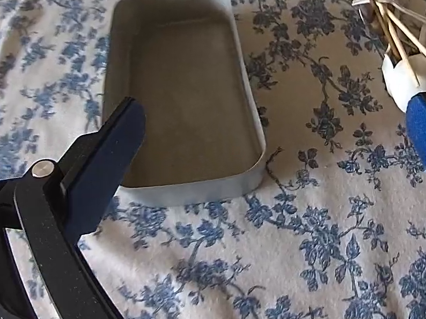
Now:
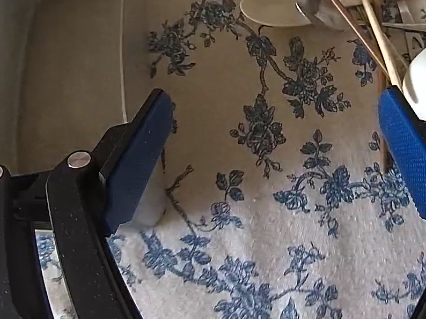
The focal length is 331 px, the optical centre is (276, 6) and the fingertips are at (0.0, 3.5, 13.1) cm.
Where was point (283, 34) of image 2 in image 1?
[335, 63]
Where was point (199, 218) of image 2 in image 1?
[287, 181]
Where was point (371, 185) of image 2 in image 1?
[399, 157]
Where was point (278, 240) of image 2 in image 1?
[342, 193]
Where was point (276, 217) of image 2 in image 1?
[339, 178]
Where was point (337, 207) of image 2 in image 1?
[379, 171]
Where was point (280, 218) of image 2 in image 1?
[342, 178]
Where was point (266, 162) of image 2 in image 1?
[331, 143]
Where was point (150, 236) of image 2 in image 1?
[251, 197]
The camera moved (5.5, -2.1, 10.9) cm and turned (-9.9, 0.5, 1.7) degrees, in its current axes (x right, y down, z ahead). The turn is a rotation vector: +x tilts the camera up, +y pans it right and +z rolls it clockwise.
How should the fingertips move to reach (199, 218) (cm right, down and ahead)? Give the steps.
Same point in image 1: (287, 181)
Lens distortion: too large to triangulate
Depth ≈ 15.6 cm
Right of the camera ≈ -4.4 cm
Down from the camera ≈ 12.1 cm
Offset = (right, down, depth) − fingertips = (-4.4, 12.1, 15.6) − (0.0, 3.5, 13.1) = (-4.4, 8.6, 2.5) cm
Would closing now pinch that exact spot? no
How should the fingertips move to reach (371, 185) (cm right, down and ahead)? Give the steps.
Same point in image 1: (399, 157)
Lens distortion: noticeable, but triangulation still works here
With the camera's turn undone = (399, 157) rotated by (9.9, -0.5, -1.7) degrees = (392, 89)
Shift in y = 89 − 185 = -96 px
Pixels from centre = 89 − 6 = 83 px
Depth = (focal length × move down − pixels from centre × move ahead) ÷ shift = (331 × (-2.1) − 83 × 10.9) ÷ (-96) = (-695.1 − 904.7) ÷ (-96) = -1599.8 ÷ (-96) = 16.7 cm
Right of the camera ≈ 5.6 cm
Down from the camera ≈ 10.5 cm
Offset = (right, down, depth) − fingertips = (5.6, 10.5, 16.7) − (0.0, 3.5, 13.1) = (5.6, 7.0, 3.6) cm
Would closing now pinch that exact spot? no
